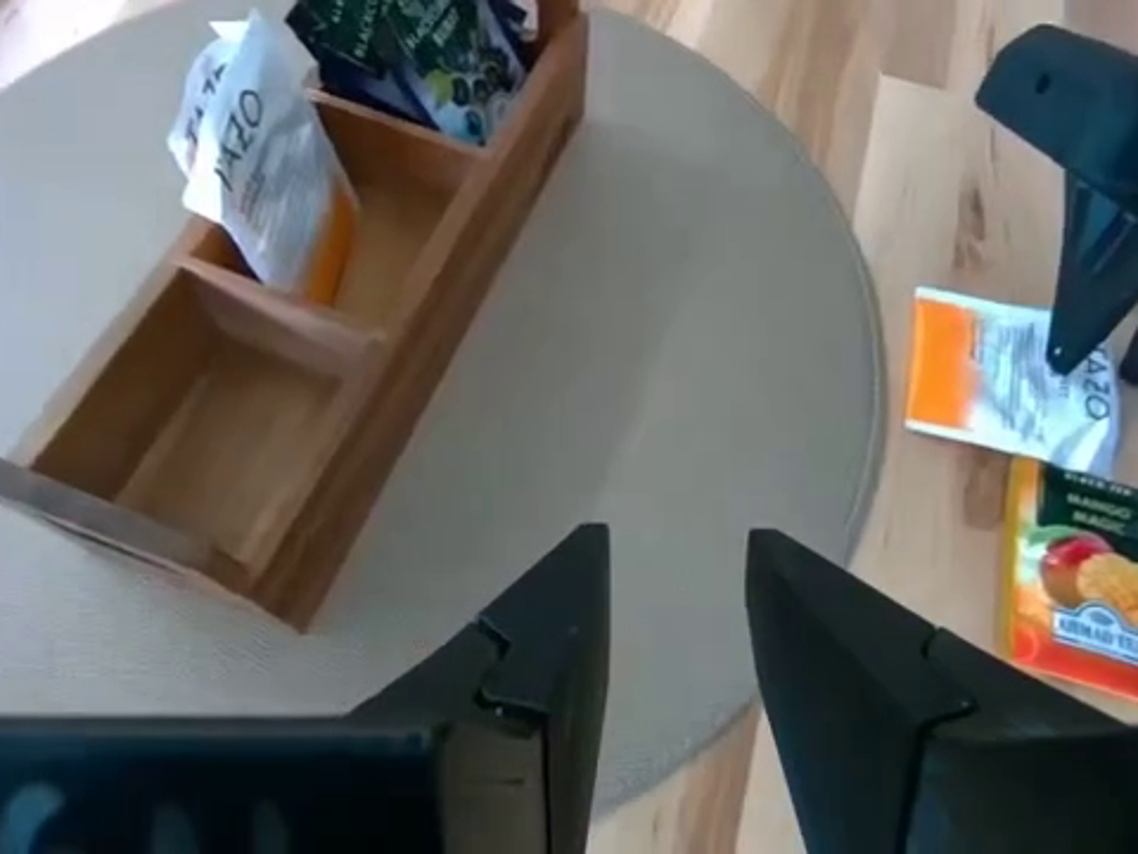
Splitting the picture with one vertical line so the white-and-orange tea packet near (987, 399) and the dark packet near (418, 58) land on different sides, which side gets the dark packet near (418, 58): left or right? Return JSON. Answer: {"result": "left"}
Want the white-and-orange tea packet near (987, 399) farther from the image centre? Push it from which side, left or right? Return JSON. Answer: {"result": "left"}
